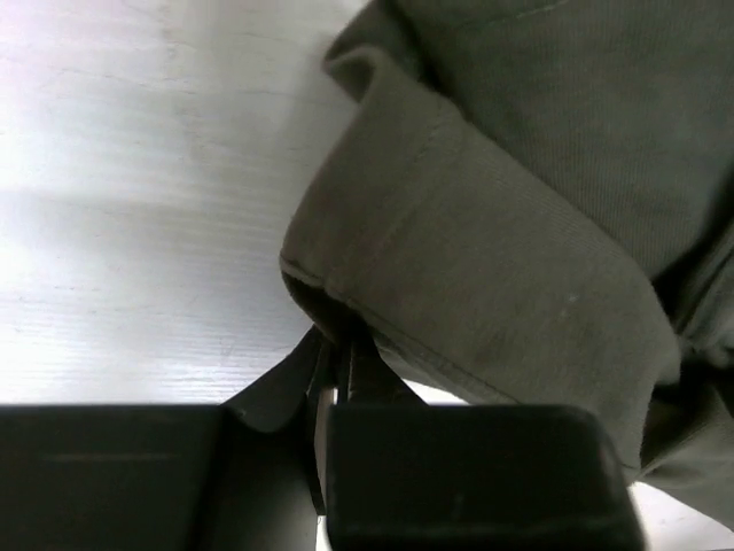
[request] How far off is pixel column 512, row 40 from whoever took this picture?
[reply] The depth is 0.100 m.
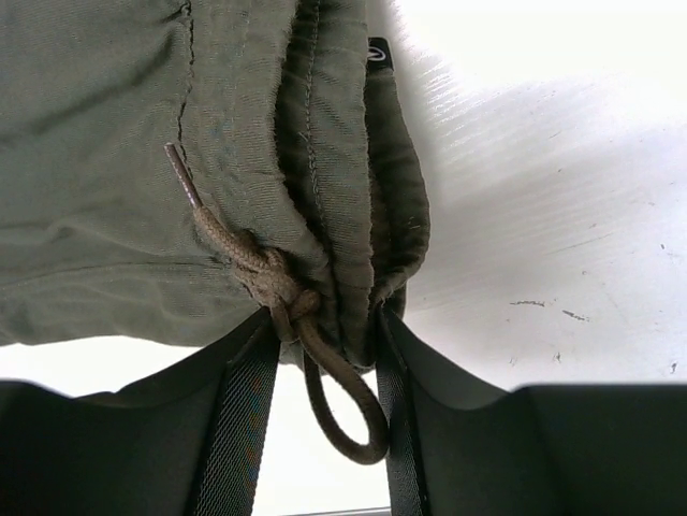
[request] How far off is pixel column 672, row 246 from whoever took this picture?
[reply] The depth is 0.170 m.
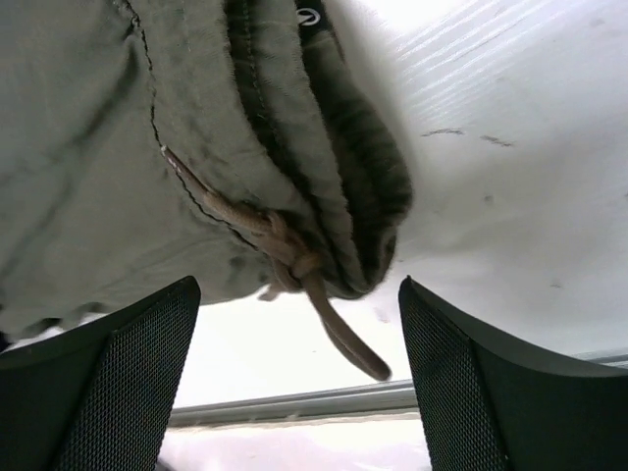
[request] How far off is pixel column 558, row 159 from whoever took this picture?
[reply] The depth is 0.147 m.
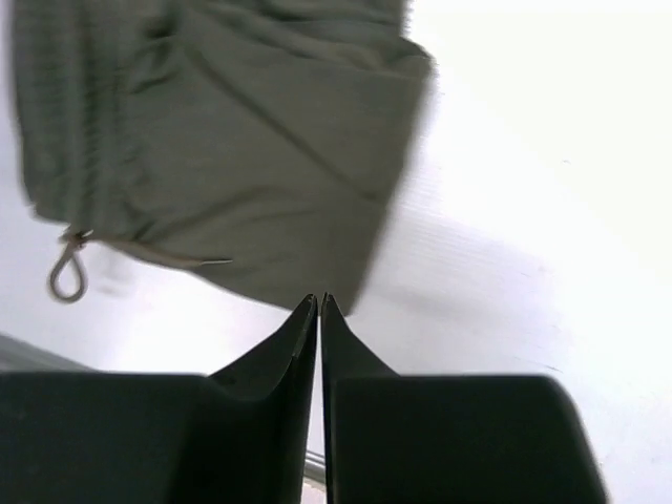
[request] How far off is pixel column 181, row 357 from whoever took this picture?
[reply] The depth is 0.373 m.
